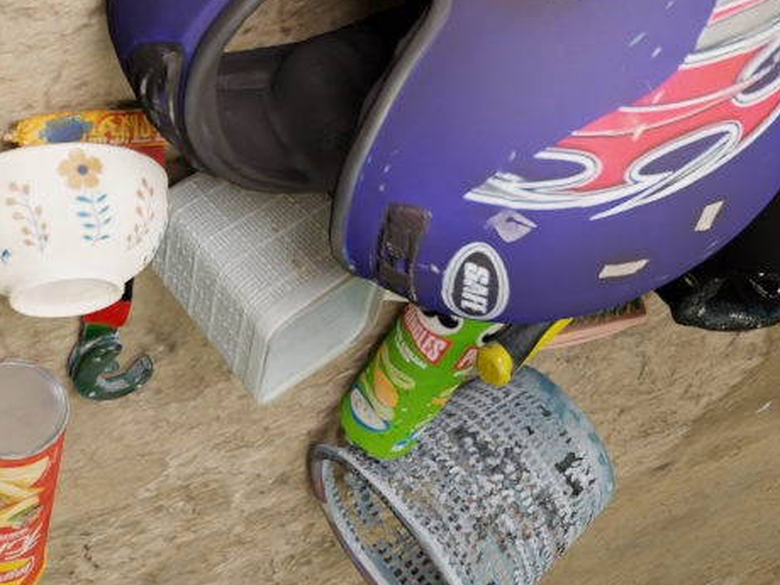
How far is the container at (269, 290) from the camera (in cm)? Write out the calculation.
Endpoints: (194, 175), (337, 357)
Actual size ≈ 13.1 cm
Apparent size = √((337 - 194)² + (357 - 175)²) = 231 px
Focal length ≈ 1560 px
Distance = focal length × actual size / apparent size = 1560 × 13.1 / 231 = 88.5 cm
